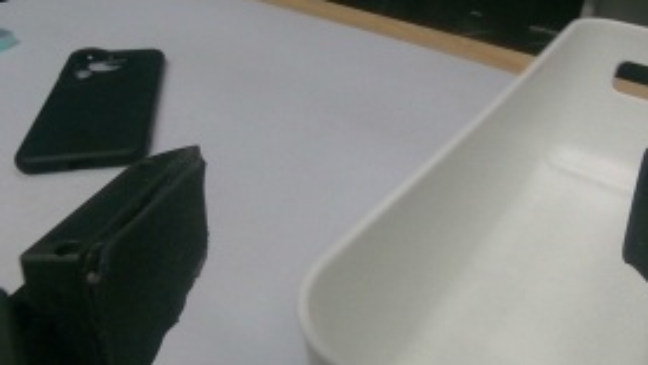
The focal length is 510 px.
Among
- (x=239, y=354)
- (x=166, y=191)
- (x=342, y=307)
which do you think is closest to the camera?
(x=166, y=191)

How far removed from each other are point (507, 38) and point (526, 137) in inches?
67.67

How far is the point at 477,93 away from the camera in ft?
1.35

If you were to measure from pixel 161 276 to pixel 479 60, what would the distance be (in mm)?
480

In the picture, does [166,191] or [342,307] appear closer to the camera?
[166,191]

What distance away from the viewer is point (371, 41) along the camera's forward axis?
0.49 meters

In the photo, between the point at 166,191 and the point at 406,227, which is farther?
the point at 406,227

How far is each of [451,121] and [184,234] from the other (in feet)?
1.04

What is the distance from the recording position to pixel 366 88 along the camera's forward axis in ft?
1.37

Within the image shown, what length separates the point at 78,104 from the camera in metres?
0.37

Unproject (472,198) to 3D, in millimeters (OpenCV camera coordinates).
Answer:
(67, 7, 227)

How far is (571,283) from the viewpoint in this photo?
0.25 metres

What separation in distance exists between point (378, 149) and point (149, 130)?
6.12 inches

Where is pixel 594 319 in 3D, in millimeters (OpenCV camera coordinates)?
(127, 64, 235)

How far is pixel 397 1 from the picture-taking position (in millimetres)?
1615

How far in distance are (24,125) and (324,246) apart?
241 mm

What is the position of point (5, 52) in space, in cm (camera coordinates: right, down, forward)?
(-28.1, -11.6, 46.8)

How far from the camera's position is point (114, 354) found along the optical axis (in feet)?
0.23

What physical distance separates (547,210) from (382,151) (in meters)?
0.11

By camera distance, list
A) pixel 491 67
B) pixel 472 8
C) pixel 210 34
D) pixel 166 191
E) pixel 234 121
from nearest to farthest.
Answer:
pixel 166 191 < pixel 234 121 < pixel 491 67 < pixel 210 34 < pixel 472 8

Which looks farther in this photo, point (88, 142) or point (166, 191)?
point (88, 142)

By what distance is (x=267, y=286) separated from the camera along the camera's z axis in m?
0.26

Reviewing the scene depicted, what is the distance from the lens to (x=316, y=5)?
622mm
